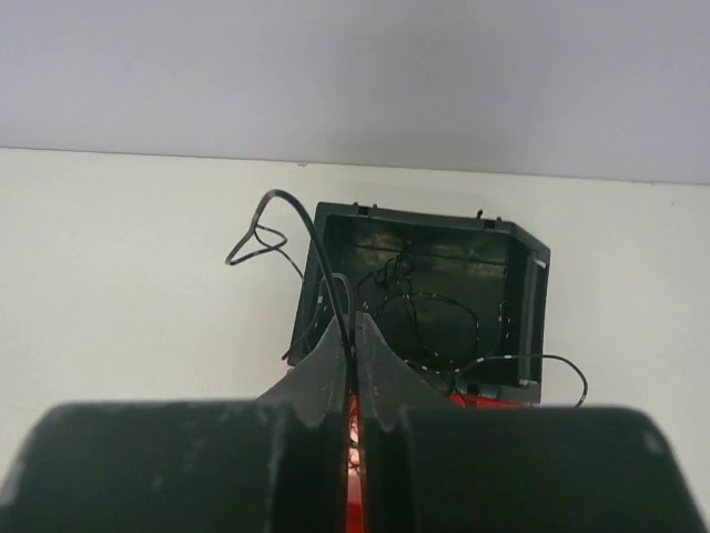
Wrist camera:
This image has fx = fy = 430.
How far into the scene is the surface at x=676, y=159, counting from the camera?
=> 33.5 cm, roughly.
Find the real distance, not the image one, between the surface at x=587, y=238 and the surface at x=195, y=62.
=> 33.6 cm
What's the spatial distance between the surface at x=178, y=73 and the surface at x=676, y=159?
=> The distance is about 38.3 cm.
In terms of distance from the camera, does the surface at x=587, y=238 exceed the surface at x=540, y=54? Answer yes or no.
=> Yes.
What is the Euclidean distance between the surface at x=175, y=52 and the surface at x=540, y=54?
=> Approximately 23.1 cm.
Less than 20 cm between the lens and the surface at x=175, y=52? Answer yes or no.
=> No.
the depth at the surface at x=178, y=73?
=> That's 30.7 cm.
